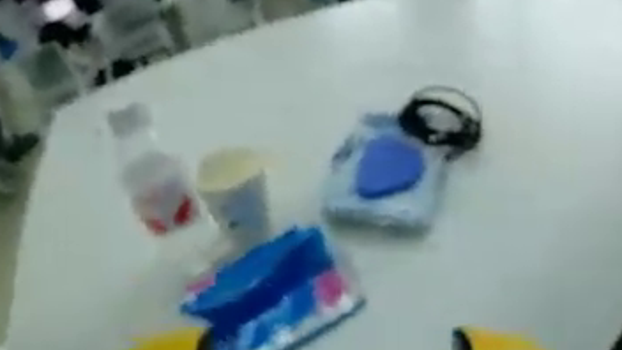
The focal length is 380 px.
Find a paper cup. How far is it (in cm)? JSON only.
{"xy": [232, 175], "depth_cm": 32.7}
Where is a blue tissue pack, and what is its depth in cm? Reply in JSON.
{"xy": [386, 181], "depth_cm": 39.9}
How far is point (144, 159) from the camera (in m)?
0.271
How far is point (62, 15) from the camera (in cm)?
227.8
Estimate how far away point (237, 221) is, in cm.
33.8
